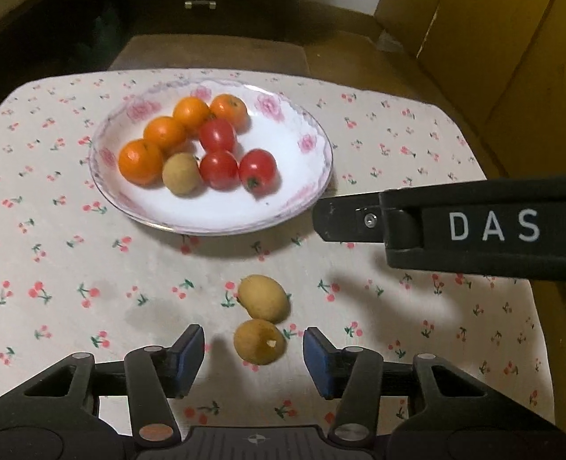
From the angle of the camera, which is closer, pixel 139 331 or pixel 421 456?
pixel 421 456

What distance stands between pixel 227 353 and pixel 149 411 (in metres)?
0.126

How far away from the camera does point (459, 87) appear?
824mm

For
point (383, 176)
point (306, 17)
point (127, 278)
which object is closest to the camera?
point (127, 278)

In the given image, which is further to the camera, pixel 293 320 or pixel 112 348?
pixel 293 320

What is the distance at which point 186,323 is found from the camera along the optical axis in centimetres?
19.0

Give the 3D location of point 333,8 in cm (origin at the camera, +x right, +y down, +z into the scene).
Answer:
(23.9, -97.5, 121.2)

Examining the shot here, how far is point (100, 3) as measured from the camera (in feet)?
2.178

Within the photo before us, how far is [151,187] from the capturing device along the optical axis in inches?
9.25

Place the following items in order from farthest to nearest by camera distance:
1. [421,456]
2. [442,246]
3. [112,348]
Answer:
[112,348], [442,246], [421,456]

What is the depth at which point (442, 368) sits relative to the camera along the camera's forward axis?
0.279 feet

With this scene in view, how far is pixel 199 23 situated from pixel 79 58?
406mm

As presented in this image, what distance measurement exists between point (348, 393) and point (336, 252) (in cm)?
17.1

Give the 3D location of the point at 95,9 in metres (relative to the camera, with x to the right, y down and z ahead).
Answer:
(-0.485, -0.617, 0.645)

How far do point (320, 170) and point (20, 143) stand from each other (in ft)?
0.951

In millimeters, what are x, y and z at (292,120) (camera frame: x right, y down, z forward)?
(9, -99, 290)

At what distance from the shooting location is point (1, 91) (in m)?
0.333

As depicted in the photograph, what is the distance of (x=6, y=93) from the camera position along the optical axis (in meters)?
0.348

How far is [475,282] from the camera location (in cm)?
25.5

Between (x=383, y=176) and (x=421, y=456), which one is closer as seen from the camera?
(x=421, y=456)

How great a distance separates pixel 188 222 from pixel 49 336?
12.2cm

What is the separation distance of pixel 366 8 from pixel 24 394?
163.2cm

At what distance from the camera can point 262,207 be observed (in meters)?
0.242
